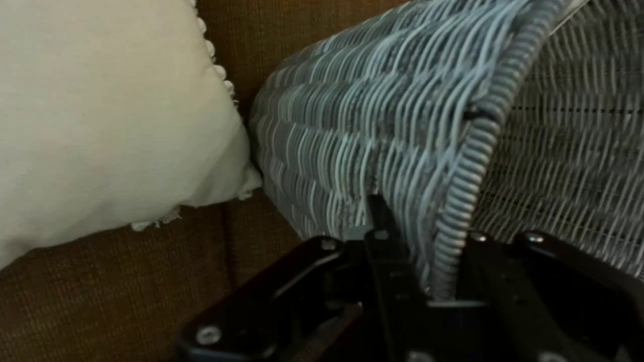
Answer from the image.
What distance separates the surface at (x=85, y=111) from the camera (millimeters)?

199 mm.

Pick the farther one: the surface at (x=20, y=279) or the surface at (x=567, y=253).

The surface at (x=20, y=279).

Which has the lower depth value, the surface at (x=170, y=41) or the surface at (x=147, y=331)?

The surface at (x=170, y=41).

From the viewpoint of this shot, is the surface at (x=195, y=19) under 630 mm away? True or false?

True.

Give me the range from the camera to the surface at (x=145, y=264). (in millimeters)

352 mm.

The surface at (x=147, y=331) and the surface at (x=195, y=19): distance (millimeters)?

297 mm.

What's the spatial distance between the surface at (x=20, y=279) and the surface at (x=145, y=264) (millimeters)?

93 mm.

